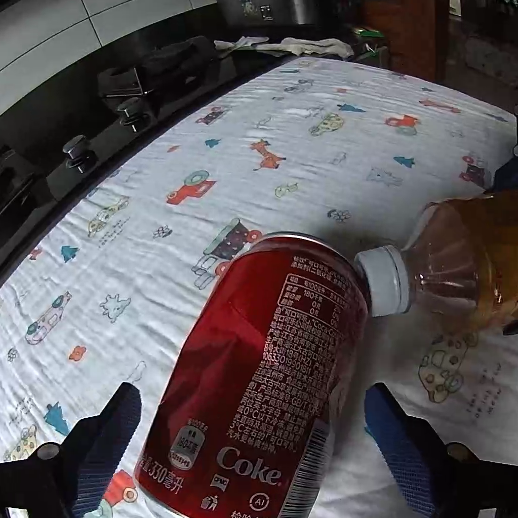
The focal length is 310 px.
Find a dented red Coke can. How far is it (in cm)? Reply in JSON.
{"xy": [256, 385], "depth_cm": 8.8}
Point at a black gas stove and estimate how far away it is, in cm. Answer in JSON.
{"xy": [13, 213], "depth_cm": 36.5}
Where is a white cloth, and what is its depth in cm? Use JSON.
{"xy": [302, 142], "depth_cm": 25.0}
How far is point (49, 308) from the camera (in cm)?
21.4
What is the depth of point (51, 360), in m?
0.188
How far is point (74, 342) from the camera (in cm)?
19.1
